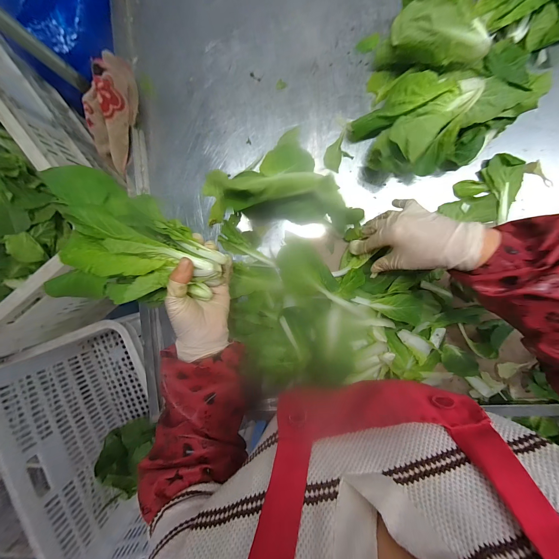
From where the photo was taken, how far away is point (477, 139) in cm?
37.1

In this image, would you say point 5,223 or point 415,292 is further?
point 5,223

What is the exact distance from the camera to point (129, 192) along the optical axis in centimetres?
44.6

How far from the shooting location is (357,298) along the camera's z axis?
413mm

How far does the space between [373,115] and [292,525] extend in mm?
501

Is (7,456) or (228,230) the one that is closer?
(228,230)

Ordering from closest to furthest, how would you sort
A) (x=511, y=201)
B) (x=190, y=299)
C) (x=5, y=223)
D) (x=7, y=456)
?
(x=190, y=299)
(x=511, y=201)
(x=5, y=223)
(x=7, y=456)

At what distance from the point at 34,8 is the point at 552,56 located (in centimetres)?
83.4

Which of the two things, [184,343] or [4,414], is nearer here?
[184,343]

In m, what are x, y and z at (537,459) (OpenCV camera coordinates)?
(0.188, 0.132, 0.184)

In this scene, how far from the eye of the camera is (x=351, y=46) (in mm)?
413

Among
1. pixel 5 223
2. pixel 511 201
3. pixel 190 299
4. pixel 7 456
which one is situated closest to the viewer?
pixel 190 299

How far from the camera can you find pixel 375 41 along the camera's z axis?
410 mm

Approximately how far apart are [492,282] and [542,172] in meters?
0.306

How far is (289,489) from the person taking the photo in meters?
0.202

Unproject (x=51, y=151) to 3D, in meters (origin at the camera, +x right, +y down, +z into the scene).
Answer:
(-0.354, -0.198, 0.390)

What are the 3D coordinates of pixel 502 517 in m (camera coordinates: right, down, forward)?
(0.144, 0.154, 0.162)

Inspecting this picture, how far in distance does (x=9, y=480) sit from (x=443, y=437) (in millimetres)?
878

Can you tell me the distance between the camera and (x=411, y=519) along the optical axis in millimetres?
168

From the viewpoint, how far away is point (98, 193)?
0.296m

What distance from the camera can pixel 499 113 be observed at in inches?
14.40

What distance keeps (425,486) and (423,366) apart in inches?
10.25

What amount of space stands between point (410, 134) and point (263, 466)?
1.429 feet
